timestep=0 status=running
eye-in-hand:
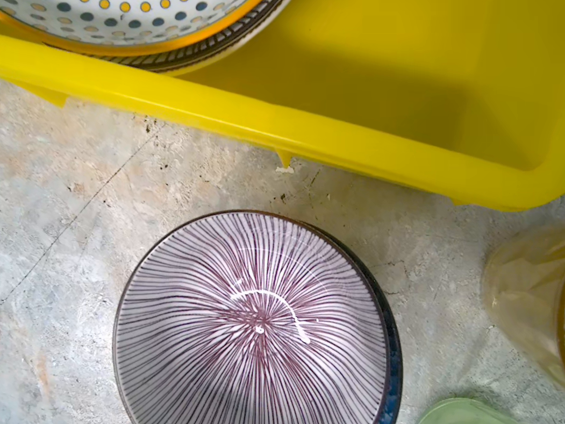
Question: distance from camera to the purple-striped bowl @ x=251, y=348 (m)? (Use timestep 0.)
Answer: about 0.187 meters

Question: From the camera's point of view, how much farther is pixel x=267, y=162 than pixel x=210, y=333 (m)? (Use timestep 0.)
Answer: about 0.049 meters

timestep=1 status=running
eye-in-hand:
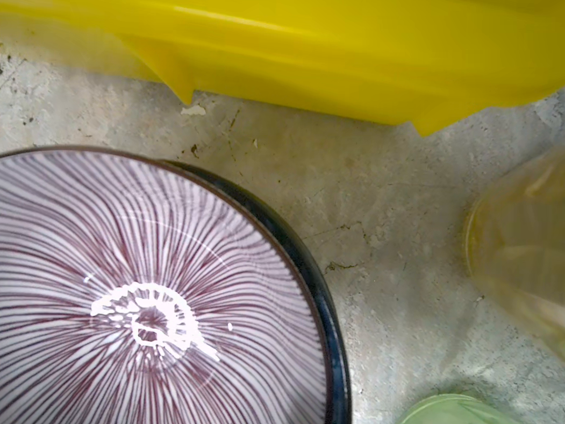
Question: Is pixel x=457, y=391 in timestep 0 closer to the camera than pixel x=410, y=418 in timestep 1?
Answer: no

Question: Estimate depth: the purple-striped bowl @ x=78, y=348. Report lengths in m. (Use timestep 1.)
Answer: about 0.119 meters

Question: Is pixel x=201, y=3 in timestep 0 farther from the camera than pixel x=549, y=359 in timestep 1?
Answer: yes

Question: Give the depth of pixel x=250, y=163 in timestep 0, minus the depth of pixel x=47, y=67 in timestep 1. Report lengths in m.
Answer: 0.061 meters

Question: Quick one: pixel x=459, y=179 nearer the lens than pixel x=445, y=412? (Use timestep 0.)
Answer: yes

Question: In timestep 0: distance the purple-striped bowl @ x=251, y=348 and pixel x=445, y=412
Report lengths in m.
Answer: about 0.114 meters

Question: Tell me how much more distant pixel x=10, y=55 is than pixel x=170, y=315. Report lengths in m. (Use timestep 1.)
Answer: about 0.053 meters

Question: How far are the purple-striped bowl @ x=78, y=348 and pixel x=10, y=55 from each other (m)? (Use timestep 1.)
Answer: about 0.138 meters

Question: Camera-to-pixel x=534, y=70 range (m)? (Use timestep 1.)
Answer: about 0.070 meters

